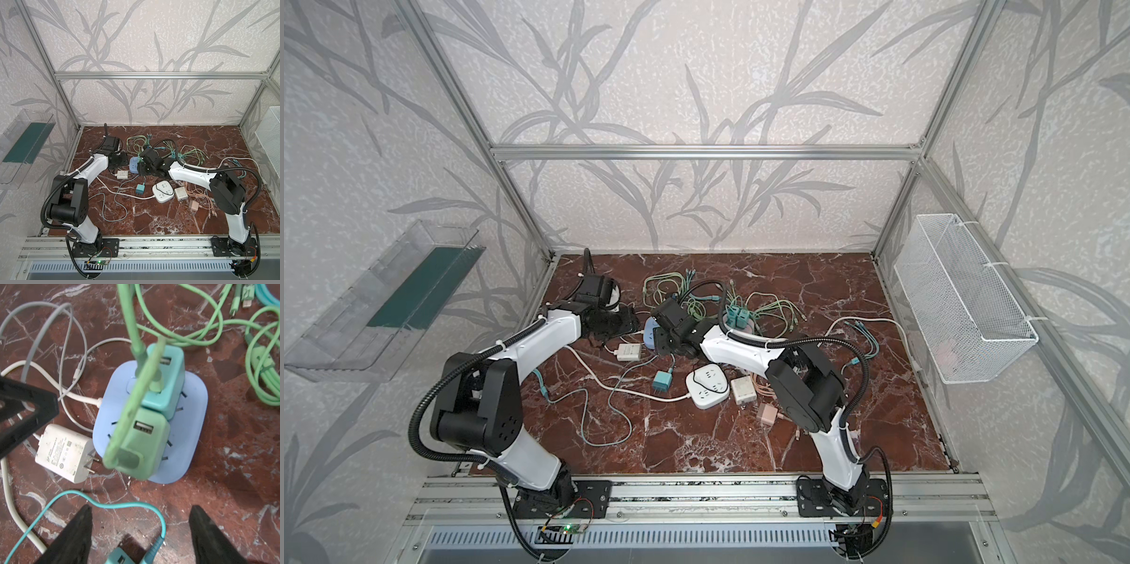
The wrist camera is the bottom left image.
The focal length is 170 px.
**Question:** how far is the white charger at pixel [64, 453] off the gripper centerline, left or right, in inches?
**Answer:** 3.1 in to the left

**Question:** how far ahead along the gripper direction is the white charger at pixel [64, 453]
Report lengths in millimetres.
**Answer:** 85 mm

